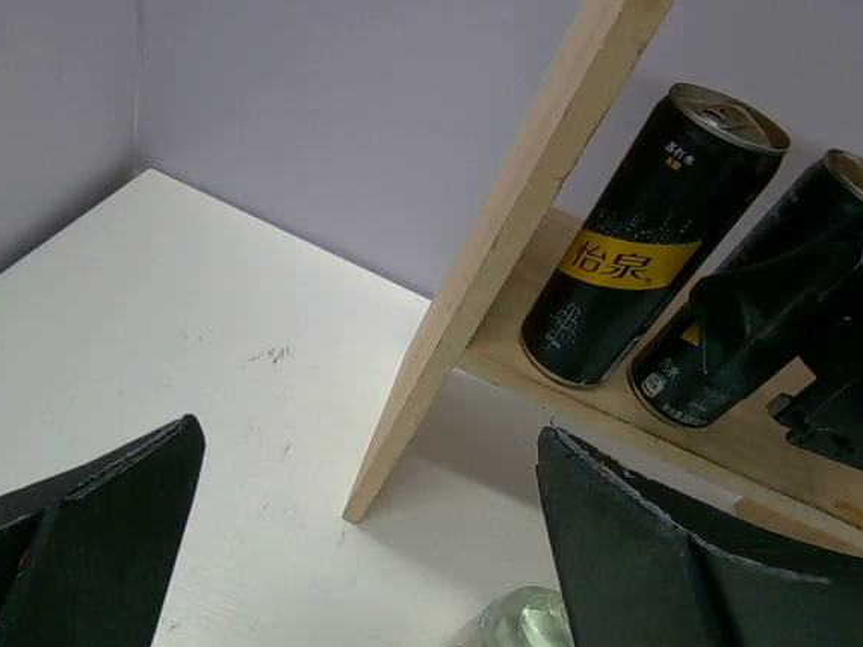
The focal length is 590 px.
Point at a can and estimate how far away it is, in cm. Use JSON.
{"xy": [706, 151], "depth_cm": 22.5}
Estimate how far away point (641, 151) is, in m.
0.244
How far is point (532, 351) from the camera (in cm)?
32.1
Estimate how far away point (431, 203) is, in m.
0.610
